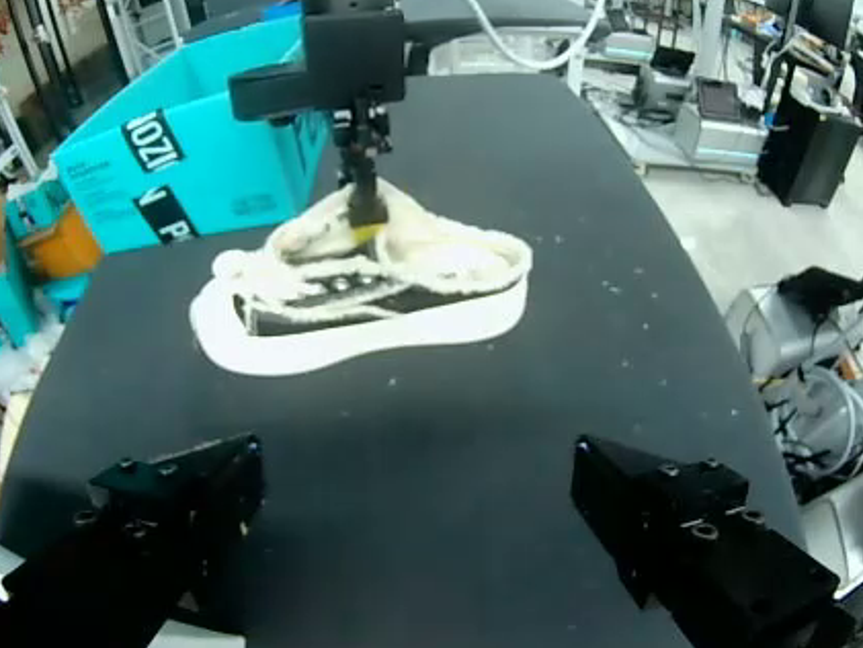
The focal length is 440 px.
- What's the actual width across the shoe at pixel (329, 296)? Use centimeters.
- 12.0 cm
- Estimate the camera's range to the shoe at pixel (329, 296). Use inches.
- 10.9 in
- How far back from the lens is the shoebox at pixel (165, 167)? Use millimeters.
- 381 mm
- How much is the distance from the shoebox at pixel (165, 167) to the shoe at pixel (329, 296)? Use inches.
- 10.3 in
